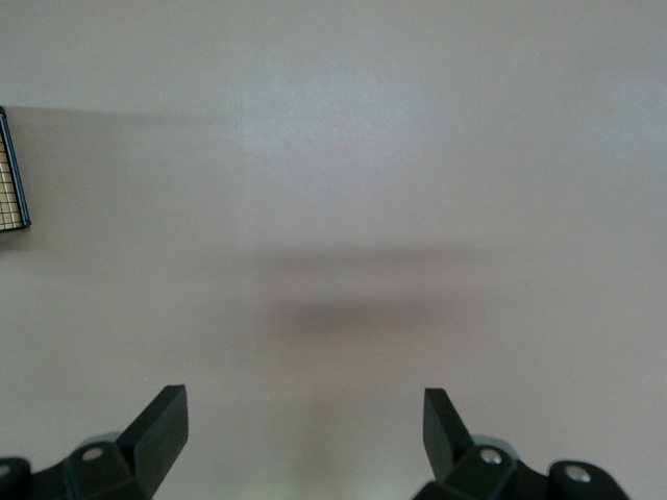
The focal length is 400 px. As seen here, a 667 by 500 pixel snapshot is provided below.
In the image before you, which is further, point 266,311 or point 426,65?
point 266,311

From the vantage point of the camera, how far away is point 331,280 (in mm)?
552

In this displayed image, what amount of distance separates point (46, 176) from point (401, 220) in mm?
473

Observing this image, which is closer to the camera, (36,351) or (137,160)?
(137,160)

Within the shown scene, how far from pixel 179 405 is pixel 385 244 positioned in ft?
1.385

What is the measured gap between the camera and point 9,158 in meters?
0.514

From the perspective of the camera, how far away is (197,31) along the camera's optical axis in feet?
1.620

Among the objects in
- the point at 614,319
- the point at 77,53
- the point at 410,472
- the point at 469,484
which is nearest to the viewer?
the point at 469,484

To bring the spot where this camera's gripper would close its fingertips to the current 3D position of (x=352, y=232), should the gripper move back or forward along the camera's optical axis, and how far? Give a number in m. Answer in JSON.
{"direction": "forward", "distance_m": 0.376}

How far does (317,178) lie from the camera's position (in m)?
0.527

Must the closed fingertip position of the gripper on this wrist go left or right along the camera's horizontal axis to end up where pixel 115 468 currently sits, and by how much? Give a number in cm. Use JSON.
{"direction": "left", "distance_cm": 4.7}

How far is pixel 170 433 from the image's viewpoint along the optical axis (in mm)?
135

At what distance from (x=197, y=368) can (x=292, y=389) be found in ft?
0.456

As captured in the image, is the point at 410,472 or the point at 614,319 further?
the point at 410,472

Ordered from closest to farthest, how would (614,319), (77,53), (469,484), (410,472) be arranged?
(469,484) → (77,53) → (614,319) → (410,472)

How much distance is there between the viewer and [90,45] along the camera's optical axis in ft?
1.630

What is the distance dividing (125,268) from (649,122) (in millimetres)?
718

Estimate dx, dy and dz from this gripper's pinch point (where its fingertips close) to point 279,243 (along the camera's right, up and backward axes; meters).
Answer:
(-0.065, 0.071, -0.379)

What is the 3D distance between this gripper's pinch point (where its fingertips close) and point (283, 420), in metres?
0.471

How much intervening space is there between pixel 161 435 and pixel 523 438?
24.27 inches

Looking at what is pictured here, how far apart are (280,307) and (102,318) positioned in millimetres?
252

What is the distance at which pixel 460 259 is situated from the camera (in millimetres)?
547

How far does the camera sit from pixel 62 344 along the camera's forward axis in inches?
22.43

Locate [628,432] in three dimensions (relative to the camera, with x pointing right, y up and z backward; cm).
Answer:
(43.6, -27.0, -59.5)

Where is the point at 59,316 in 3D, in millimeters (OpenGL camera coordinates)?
(-389, -91, -562)

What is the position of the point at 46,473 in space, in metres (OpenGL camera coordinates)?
(-0.075, -0.058, -0.104)

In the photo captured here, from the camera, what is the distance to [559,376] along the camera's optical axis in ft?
1.898
